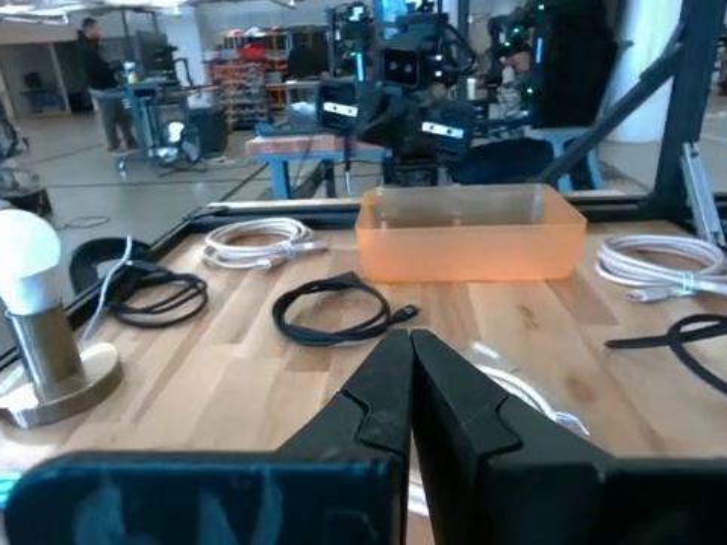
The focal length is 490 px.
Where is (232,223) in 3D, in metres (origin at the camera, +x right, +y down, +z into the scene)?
(-0.210, -0.079, 0.788)

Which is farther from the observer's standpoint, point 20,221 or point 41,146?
point 41,146

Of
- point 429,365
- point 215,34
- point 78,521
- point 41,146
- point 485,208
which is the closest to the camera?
point 78,521

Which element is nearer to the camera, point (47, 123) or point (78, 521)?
point (78, 521)

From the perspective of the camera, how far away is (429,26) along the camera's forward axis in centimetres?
57.2

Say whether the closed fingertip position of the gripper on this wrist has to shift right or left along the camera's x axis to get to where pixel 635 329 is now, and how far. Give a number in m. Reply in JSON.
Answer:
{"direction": "right", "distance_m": 0.238}

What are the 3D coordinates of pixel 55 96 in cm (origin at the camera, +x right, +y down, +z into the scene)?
(-307.4, -175.9, 487.1)

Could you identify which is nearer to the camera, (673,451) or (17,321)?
(673,451)

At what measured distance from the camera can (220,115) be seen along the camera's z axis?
4718 millimetres

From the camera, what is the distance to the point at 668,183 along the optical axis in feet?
2.35

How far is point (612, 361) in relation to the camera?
1.319ft

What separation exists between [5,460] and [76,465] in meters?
0.40

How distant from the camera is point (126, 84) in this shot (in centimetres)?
460.4

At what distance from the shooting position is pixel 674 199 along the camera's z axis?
2.353 ft

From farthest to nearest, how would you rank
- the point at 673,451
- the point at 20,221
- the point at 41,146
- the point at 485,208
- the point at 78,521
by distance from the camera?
1. the point at 41,146
2. the point at 485,208
3. the point at 20,221
4. the point at 673,451
5. the point at 78,521

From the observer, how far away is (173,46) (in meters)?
4.57

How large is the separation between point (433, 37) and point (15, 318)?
0.50 m

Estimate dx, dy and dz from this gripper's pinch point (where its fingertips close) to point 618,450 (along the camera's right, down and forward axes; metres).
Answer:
(0.154, 0.094, 0.202)

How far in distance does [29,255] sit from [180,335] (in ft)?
0.53

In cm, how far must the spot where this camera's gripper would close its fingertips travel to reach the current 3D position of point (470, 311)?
39.7

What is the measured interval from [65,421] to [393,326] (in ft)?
0.93

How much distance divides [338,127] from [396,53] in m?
0.11

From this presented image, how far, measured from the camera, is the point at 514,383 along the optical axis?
349mm

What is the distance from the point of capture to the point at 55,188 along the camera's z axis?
4.42 metres

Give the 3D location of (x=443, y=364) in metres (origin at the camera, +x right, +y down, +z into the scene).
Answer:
(0.014, 0.016, 0.086)

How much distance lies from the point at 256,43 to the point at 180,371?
15.388ft

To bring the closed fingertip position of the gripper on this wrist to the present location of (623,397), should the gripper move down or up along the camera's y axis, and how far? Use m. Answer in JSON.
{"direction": "down", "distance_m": 0.072}
